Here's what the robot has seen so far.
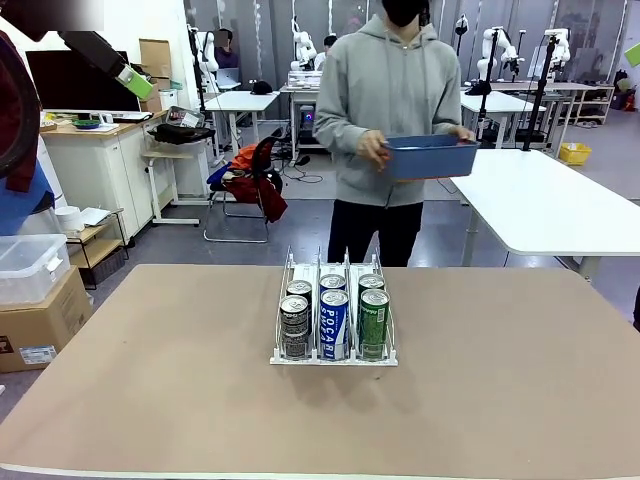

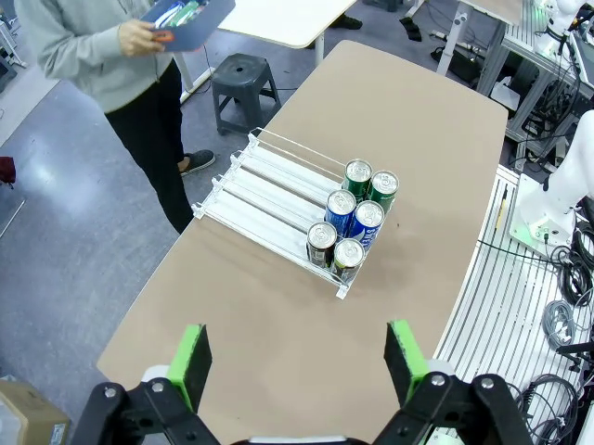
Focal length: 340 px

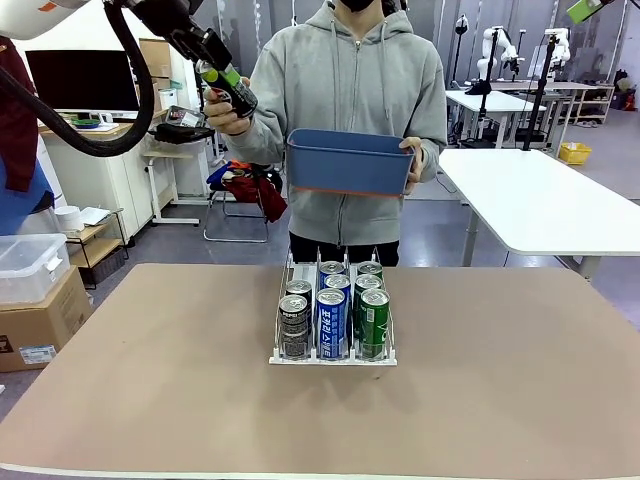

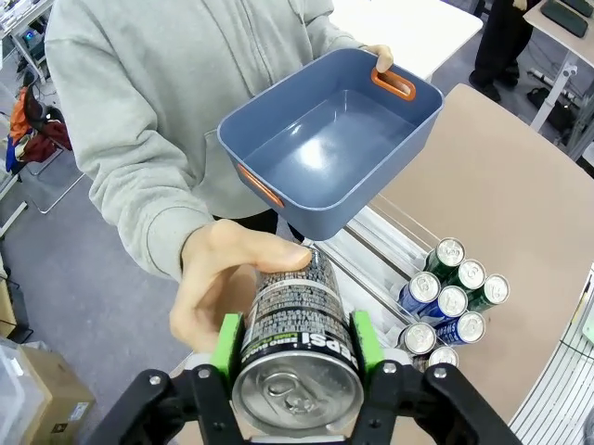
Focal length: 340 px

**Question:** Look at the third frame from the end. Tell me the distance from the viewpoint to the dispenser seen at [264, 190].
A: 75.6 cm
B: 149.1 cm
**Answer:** A

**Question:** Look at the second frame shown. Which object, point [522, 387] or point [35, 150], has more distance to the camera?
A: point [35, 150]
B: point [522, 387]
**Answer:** A

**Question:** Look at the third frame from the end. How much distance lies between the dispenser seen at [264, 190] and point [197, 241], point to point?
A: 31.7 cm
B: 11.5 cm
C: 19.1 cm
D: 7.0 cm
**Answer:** C

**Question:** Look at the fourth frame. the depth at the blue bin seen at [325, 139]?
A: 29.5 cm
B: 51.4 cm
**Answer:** B

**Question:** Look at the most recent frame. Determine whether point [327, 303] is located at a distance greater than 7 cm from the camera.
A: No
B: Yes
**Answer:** B

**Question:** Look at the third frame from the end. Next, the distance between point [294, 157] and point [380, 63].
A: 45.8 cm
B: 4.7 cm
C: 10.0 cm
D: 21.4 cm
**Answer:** A

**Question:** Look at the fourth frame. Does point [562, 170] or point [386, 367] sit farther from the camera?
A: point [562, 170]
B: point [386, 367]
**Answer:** A

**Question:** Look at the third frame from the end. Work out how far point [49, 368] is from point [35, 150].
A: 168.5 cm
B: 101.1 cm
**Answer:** A

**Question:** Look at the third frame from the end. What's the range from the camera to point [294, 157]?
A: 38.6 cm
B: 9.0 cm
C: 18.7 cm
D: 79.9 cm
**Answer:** D

